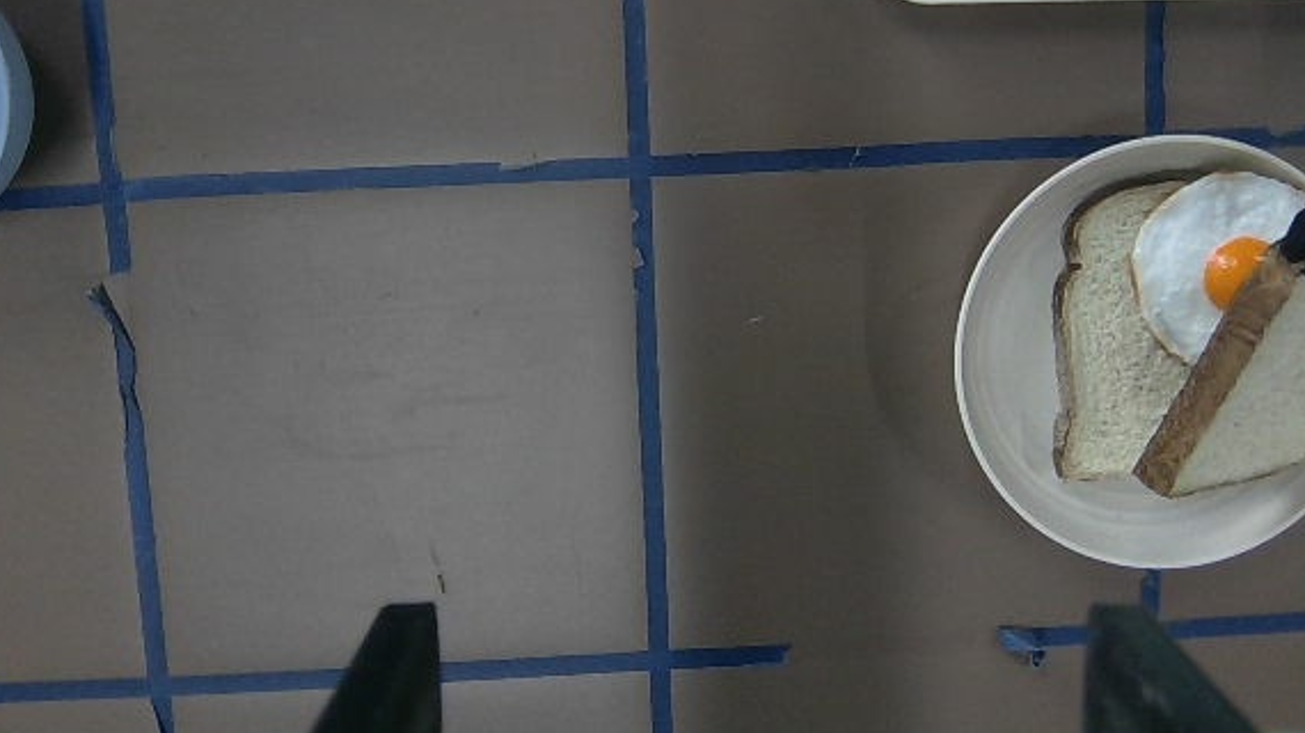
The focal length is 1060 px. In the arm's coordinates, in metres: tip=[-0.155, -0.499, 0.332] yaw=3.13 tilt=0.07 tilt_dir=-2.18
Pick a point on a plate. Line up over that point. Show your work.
Plate: at (1116, 521)
Where the gripper would land: (678, 330)
Gap right in the picture: about 0.204 m
Gap up in the picture: about -0.095 m
Picture right, in the arm's axes = (cos(yaw), sin(yaw)) = (cos(3.13), sin(3.13)) = (-1.000, 0.012)
Picture up, in the arm's axes = (-sin(yaw), cos(yaw)) = (-0.012, -1.000)
Move = gap right * picture right + gap up * picture up = 0.204 * (-1.000, 0.012) + (-0.095) * (-0.012, -1.000) = (-0.203, 0.097) m
New position = tip + move = (-0.155, -0.499) + (-0.203, 0.097) = (-0.358, -0.402) m
Distance to move = sqrt((-0.203)^2 + 0.097^2) = 0.225 m
Lined up before the move (within 0.02 m)? 0.225 >= 0.02, so no
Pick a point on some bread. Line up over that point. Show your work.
Bread: at (1120, 381)
Where the gripper would land: (678, 330)
Gap right in the picture: about 0.201 m
Gap up in the picture: about -0.026 m
Picture right, in the arm's axes = (cos(yaw), sin(yaw)) = (cos(3.13), sin(3.13)) = (-1.000, 0.012)
Picture up, in the arm's axes = (-sin(yaw), cos(yaw)) = (-0.012, -1.000)
Move = gap right * picture right + gap up * picture up = 0.201 * (-1.000, 0.012) + (-0.026) * (-0.012, -1.000) = (-0.201, 0.028) m
New position = tip + move = (-0.155, -0.499) + (-0.201, 0.028) = (-0.356, -0.471) m
Distance to move = sqrt((-0.201)^2 + 0.028^2) = 0.203 m
Lined up before the move (within 0.02 m)? 0.203 >= 0.02, so no
